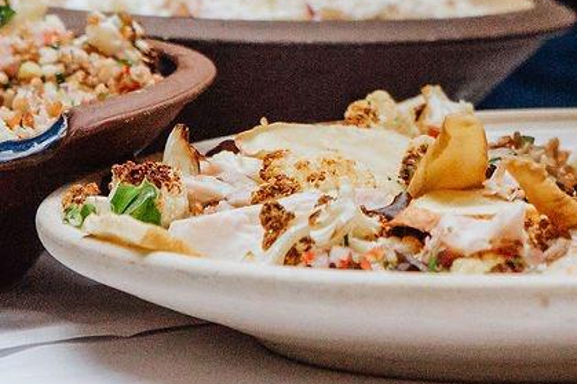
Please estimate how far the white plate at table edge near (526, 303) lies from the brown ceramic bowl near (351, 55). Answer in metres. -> 0.46 metres.
